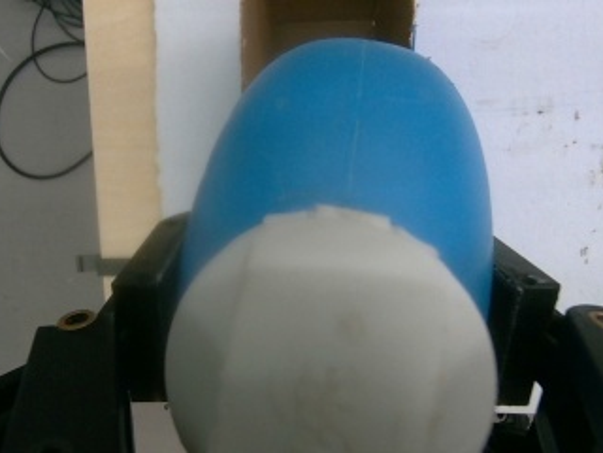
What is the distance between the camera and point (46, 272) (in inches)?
44.56

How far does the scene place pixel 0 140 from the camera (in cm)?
109.5

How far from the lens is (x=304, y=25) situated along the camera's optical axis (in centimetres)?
38.5

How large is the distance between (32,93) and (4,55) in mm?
129

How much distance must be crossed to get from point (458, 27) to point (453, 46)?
17mm

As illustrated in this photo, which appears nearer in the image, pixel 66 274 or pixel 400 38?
pixel 400 38

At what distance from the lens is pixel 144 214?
441 mm

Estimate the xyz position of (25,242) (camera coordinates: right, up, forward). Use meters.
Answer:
(-0.799, -0.047, 1.125)

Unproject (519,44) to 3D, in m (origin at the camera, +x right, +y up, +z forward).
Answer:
(0.198, 0.166, 0.386)

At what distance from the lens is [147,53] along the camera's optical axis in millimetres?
419

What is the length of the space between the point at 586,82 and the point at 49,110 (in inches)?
46.92

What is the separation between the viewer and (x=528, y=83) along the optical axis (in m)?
0.39

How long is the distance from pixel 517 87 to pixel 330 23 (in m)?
0.18

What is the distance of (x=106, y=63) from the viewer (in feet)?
1.39

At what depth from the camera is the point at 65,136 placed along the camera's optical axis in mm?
1084

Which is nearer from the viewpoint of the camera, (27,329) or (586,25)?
(586,25)

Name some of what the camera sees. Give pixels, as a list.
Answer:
- white cap [330, 331]

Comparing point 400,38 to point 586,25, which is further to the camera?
point 586,25
